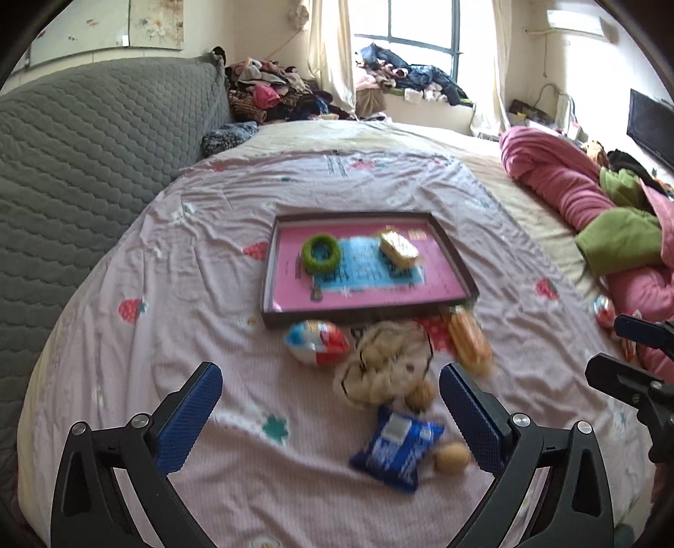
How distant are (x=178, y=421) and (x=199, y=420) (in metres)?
0.016

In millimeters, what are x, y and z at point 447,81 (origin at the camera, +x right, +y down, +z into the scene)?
(1232, -2228, 1930)

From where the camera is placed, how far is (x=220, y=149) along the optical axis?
984 millimetres

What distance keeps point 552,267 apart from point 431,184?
0.381 m

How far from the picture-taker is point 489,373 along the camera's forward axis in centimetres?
26.4

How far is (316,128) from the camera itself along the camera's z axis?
121.6cm

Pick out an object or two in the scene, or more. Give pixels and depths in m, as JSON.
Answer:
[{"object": "orange snack pack", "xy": [468, 342], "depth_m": 0.277}, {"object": "yellow snack pack", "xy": [399, 249], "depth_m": 0.399}, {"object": "blue packet", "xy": [396, 451], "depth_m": 0.198}, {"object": "tray", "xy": [453, 257], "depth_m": 0.405}, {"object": "beige scrunchie", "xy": [388, 363], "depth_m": 0.251}, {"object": "foil egg", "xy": [318, 342], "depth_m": 0.270}]

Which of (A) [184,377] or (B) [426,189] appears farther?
(B) [426,189]

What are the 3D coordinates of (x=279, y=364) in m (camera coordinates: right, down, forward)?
(-0.062, 0.088, 0.293)

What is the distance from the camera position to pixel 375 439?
0.211 meters

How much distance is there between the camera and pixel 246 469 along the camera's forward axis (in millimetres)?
199

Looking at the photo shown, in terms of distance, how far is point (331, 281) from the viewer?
388 millimetres

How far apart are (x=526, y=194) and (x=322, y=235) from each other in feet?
2.526

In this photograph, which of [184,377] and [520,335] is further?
[520,335]

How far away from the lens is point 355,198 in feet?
1.810

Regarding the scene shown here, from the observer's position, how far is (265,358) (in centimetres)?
29.8

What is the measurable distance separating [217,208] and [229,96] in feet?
4.507
